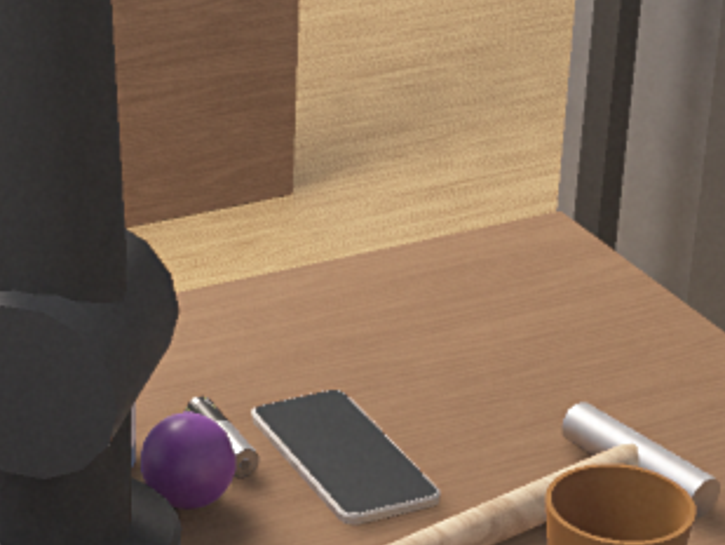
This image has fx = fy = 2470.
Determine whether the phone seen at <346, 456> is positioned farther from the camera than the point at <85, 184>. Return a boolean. true
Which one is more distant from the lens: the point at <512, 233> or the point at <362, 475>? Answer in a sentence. I think the point at <512, 233>.
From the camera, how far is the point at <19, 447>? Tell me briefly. 1.34 m or so.
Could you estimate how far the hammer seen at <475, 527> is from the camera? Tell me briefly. About 1.47 m.
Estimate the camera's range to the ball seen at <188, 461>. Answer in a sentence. The depth is 1.48 m.
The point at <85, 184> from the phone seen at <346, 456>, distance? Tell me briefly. Best guess: 0.34 m.
